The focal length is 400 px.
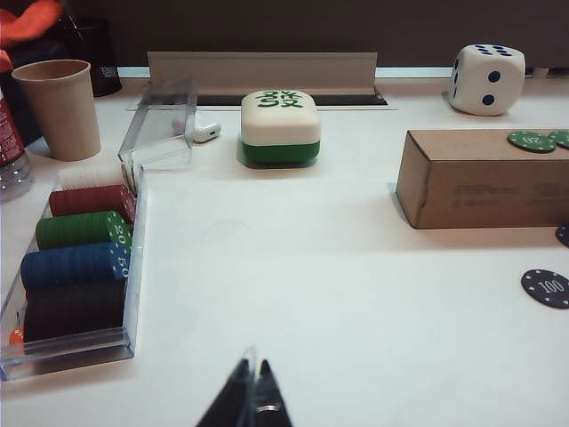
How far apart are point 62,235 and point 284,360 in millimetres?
180

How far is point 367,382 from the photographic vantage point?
0.238 m

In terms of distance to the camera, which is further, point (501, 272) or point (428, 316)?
point (501, 272)

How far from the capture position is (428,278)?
1.016 ft

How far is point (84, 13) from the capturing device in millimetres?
634

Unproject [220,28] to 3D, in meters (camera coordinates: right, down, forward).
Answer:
(-0.115, -0.302, 0.657)

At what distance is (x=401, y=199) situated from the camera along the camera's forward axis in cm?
39.0

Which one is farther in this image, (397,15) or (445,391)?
(397,15)

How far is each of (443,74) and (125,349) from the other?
691mm

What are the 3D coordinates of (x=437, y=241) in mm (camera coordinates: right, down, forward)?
(125, 23, 347)

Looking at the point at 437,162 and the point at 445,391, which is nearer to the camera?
the point at 445,391

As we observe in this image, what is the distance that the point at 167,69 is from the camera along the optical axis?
0.661 meters

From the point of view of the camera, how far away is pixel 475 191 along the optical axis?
1.126 ft

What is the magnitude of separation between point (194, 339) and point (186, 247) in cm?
9.5

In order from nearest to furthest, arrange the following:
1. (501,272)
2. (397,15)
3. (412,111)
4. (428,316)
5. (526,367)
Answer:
(526,367) → (428,316) → (501,272) → (412,111) → (397,15)

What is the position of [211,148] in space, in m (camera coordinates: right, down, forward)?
(-0.099, -0.081, 0.491)

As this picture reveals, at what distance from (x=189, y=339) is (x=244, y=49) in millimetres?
549

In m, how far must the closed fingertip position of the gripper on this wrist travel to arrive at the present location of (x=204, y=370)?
0.165

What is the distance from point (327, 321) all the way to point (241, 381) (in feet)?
0.636

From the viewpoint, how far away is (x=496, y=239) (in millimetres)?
349

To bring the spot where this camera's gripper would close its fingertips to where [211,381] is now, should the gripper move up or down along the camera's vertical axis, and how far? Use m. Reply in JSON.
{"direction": "down", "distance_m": 0.060}

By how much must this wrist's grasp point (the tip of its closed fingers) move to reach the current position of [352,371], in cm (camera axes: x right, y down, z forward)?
(4.6, 5.7, 14.9)

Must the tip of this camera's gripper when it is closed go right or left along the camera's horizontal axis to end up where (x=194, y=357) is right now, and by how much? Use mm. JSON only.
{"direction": "left", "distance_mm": 51}

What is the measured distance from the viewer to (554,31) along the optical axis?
0.688m

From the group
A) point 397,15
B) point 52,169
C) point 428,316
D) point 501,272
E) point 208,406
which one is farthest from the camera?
point 397,15

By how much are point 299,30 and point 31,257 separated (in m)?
0.551

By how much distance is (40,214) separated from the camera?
1.221 ft
